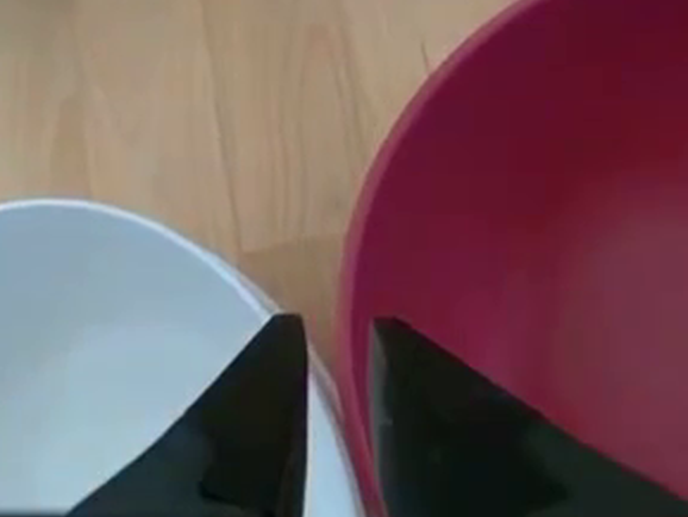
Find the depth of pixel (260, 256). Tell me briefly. Somewhere near 22.8 centimeters.
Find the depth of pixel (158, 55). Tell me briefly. Somewhere near 24.9 centimeters.
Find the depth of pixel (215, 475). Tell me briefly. Somewhere near 6.2 centimeters.
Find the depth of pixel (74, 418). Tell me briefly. Somewhere near 21.4 centimeters.
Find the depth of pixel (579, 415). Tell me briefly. Somewhere near 19.8 centimeters.
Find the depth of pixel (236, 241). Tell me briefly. Somewhere near 23.1 centimeters.
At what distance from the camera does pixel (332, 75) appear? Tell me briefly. About 23.7 centimeters.
